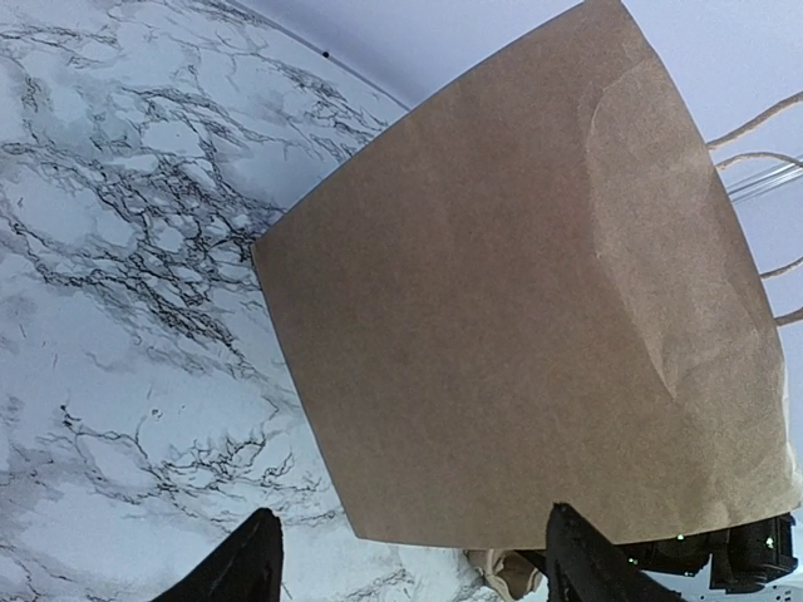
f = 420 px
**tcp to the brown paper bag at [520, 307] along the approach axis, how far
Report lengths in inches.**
4.6

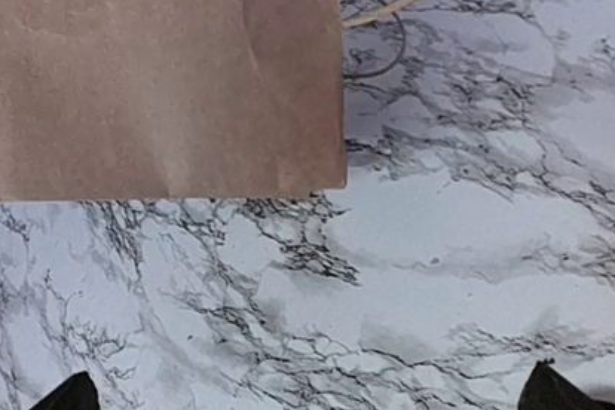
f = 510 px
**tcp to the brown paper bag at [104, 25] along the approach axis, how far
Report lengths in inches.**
7.6

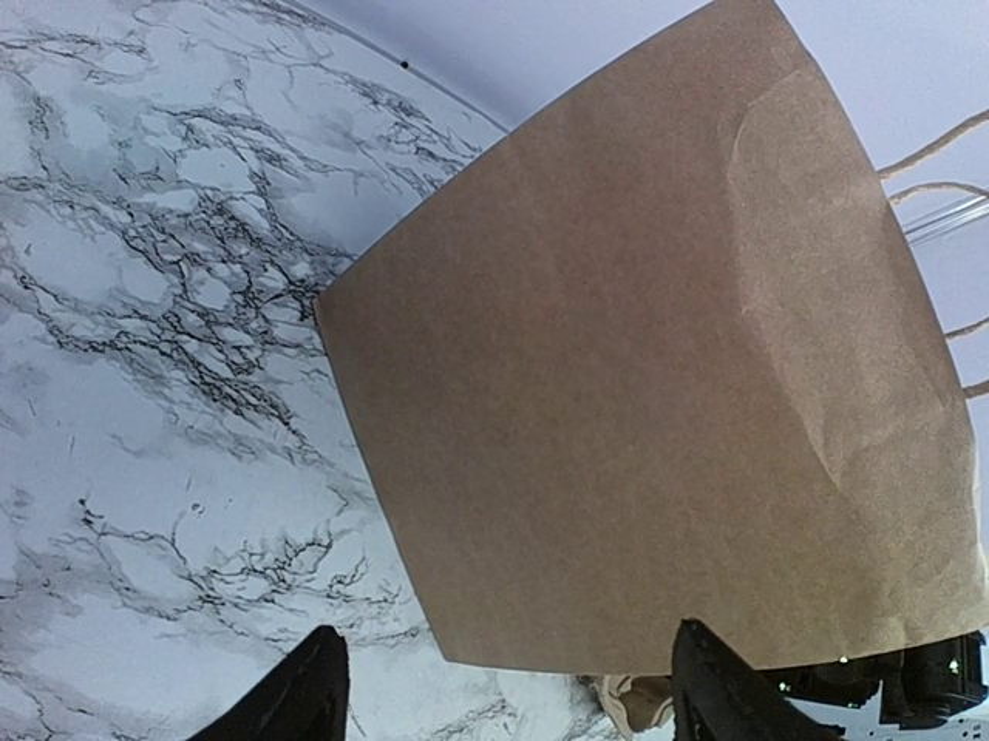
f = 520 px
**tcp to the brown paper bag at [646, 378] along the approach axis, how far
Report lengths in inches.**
4.5

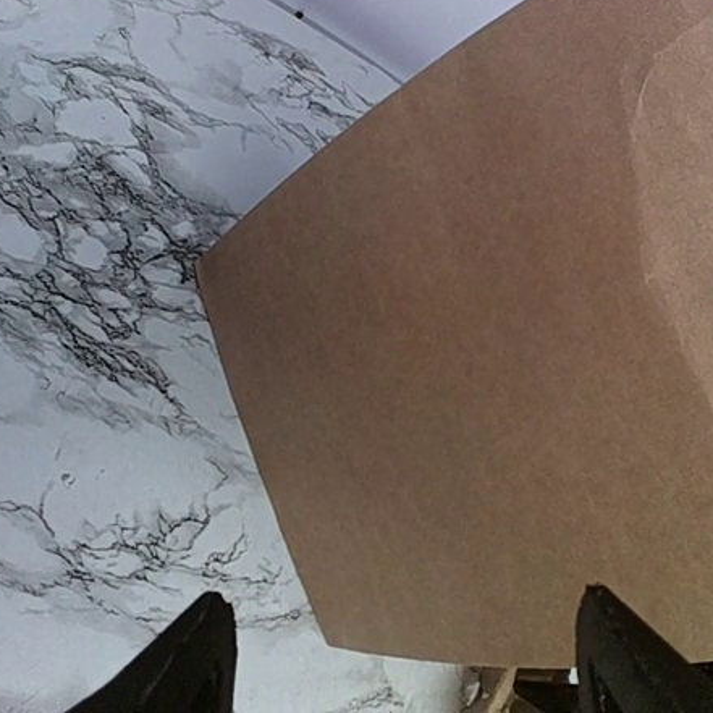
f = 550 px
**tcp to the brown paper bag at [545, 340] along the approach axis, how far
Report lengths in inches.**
4.2

